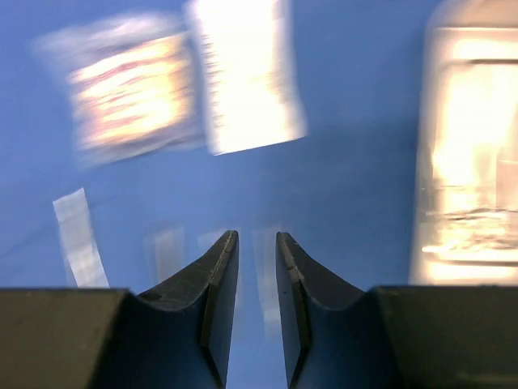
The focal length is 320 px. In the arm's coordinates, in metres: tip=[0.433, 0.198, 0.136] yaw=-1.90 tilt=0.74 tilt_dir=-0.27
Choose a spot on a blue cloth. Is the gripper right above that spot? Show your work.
Blue cloth: at (337, 186)
Going straight down, the gripper lands at: (260, 197)
Offset right in the picture: about 0.064 m
Offset up in the picture: about 0.009 m
Picture right, in the arm's axes = (cos(yaw), sin(yaw)) = (cos(-1.90), sin(-1.90)) = (-0.323, -0.946)
Picture up, in the arm's axes = (-sin(yaw), cos(yaw)) = (0.946, -0.323)
Move = offset right * picture right + offset up * picture up = 0.064 * (-0.323, -0.946) + 0.009 * (0.946, -0.323) = (-0.012, -0.063) m
Goal = tip + move = (0.433, 0.198) + (-0.012, -0.063) = (0.421, 0.135) m
Length of the move = sqrt((-0.012)^2 + (-0.063)^2) = 0.064 m
Lined up (within 0.02 m)? 0.064 >= 0.02, so no
